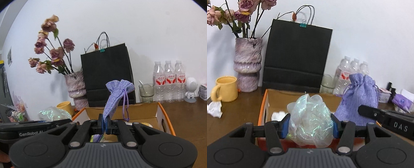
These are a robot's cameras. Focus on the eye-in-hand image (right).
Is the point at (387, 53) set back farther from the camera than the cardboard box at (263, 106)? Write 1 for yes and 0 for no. 1
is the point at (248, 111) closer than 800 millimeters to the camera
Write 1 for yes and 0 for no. 1
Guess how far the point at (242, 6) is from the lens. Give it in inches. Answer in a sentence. Seen from the camera, the point at (242, 6) lies at a depth of 10.4 inches.
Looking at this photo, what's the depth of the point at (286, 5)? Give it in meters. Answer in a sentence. From the lens, the point at (286, 5) is about 0.468 meters away.
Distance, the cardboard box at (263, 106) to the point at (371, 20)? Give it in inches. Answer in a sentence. The vector from the cardboard box at (263, 106) to the point at (371, 20) has a length of 28.2 inches.
